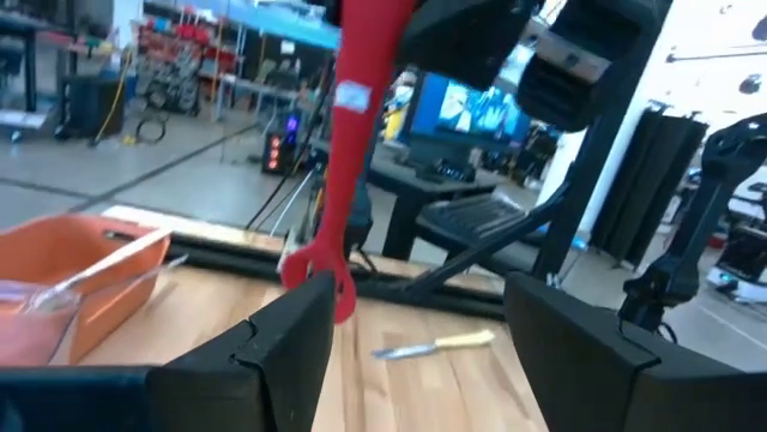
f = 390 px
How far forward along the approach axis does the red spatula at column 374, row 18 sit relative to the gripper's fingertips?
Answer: 4.5 cm
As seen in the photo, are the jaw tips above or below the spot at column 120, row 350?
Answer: Above
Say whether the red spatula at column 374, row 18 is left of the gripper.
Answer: Yep
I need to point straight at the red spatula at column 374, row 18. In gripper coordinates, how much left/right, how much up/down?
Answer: Left by 1.4 cm / up by 7.4 cm
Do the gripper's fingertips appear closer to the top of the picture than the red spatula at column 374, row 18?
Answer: Nope
